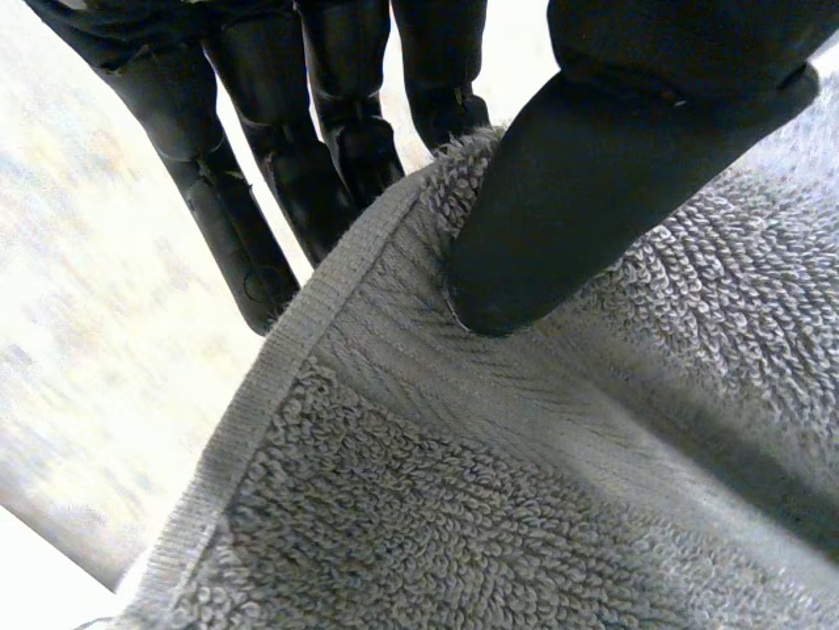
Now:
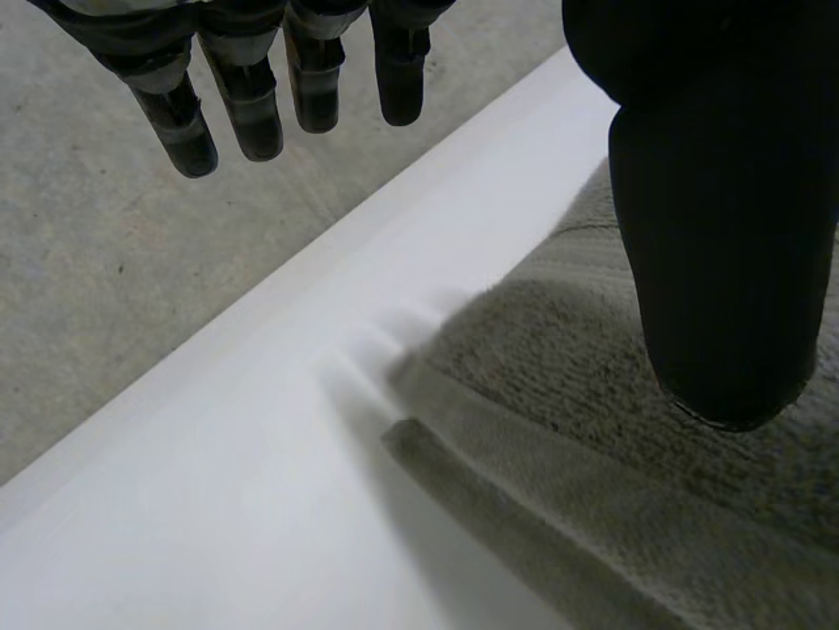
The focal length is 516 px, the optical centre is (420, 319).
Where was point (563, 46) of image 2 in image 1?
hidden
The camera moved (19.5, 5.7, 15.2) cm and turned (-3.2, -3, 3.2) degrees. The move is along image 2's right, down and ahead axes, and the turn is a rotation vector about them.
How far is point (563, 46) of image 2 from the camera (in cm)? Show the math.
Match in image 1: hidden, so can't triangulate
Estimated depth ≈ 67.9 cm
